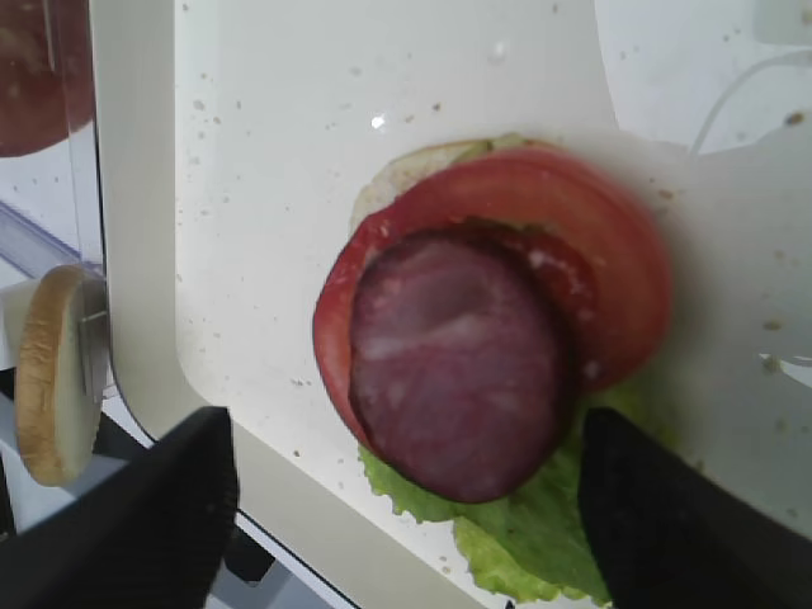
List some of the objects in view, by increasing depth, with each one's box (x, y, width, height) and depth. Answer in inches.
1. red tomato slice: [313, 146, 358, 299], 4.9 in
2. round meat slice: [350, 232, 222, 270], 5.3 in
3. green lettuce leaf: [360, 384, 310, 221], 6.5 in
4. red tomato slice: [0, 0, 93, 157], 8.0 in
5. white cutting board: [94, 0, 718, 609], 8.0 in
6. bread slice: [15, 266, 85, 220], 8.7 in
7. clear plastic container: [0, 0, 103, 278], 11.8 in

